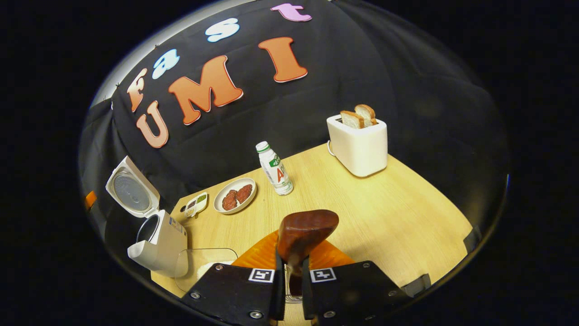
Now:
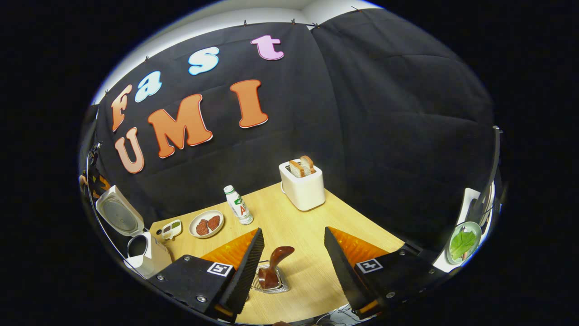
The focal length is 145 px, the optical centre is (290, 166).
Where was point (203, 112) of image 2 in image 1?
[230, 71]
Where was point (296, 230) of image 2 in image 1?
[349, 203]
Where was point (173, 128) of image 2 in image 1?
[197, 92]
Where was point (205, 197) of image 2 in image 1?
[237, 164]
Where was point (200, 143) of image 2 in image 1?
[229, 103]
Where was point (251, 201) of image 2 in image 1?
[292, 165]
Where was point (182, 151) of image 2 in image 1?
[209, 113]
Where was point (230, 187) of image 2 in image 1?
[263, 144]
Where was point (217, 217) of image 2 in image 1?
[248, 186]
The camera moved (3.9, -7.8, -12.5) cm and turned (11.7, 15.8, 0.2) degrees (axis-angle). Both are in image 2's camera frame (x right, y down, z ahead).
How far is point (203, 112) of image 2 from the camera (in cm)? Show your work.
In image 1: (230, 71)
Lens distortion: too large to triangulate
Estimated depth: about 61.5 cm
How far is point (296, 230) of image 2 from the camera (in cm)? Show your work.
In image 1: (349, 203)
Lens distortion: too large to triangulate
Estimated depth: about 45.8 cm
